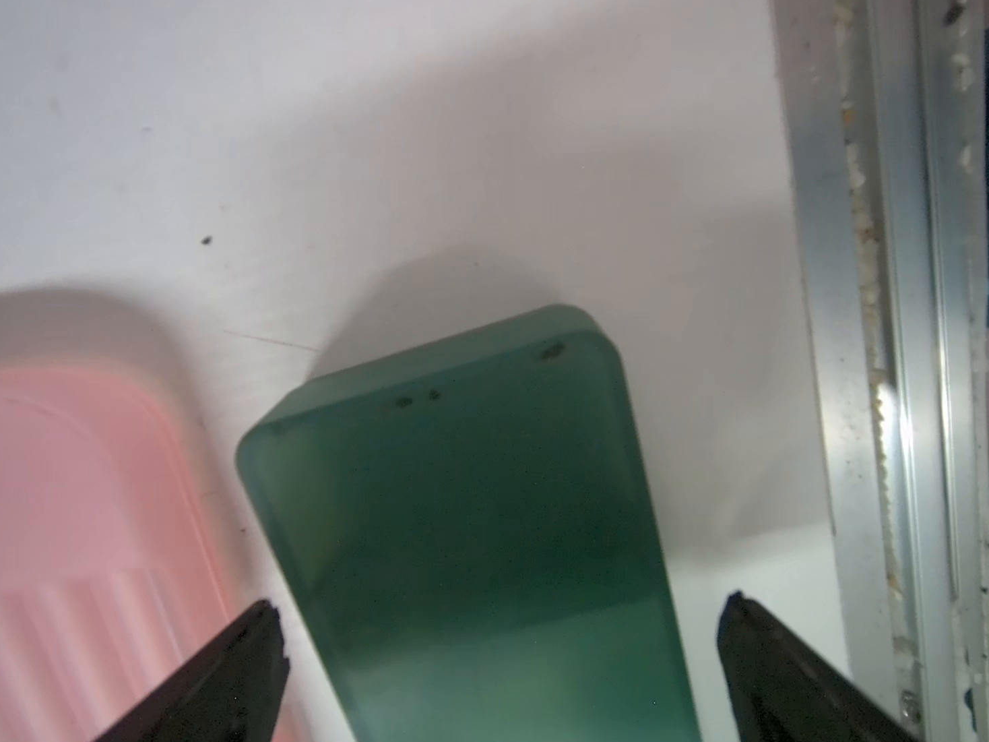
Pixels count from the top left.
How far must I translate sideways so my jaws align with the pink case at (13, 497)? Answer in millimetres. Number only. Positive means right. -102
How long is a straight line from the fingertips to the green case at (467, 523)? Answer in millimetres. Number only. 29
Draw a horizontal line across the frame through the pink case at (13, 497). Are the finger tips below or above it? below
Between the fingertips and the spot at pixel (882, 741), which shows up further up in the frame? the fingertips
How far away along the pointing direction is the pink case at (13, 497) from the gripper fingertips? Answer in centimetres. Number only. 0.9
